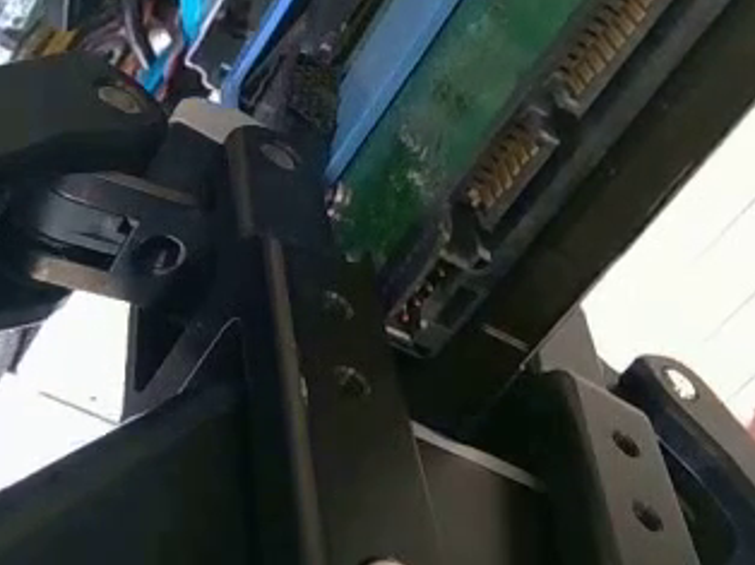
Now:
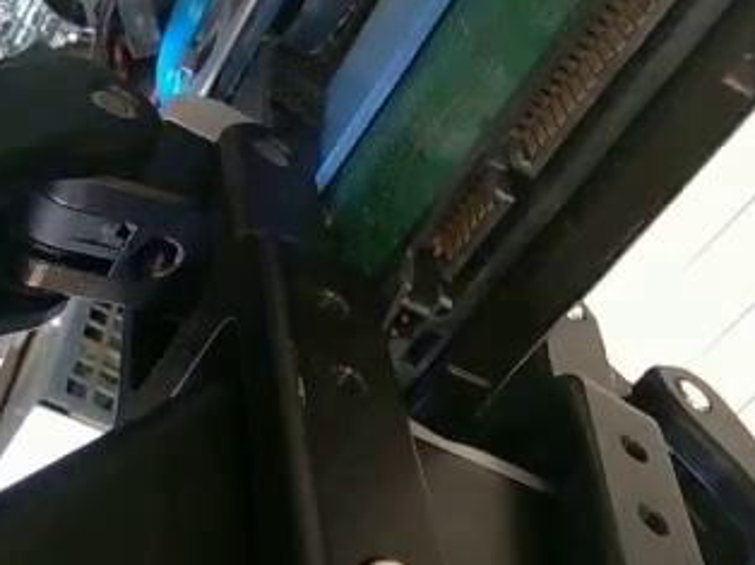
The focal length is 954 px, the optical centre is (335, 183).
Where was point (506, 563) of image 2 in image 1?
on the gripper
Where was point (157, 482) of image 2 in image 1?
on the gripper
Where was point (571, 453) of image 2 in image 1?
on the gripper
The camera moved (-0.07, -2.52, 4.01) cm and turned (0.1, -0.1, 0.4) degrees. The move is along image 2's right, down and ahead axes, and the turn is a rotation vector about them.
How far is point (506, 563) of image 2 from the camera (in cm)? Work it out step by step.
Same point in image 1: it moves with the camera, so can't triangulate
Estimated depth ≈ 8.2 cm
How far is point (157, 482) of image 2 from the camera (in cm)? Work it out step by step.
Same point in image 1: it moves with the camera, so can't triangulate
Estimated depth ≈ 7.3 cm
